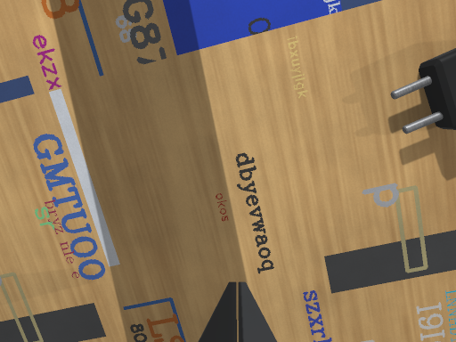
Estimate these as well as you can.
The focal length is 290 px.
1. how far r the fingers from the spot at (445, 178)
131 millimetres
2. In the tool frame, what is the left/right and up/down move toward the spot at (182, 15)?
left by 30 millimetres / up by 130 millimetres
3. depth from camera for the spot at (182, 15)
152 millimetres
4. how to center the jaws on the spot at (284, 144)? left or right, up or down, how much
right by 26 millimetres / up by 63 millimetres
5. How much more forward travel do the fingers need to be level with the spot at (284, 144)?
41 millimetres
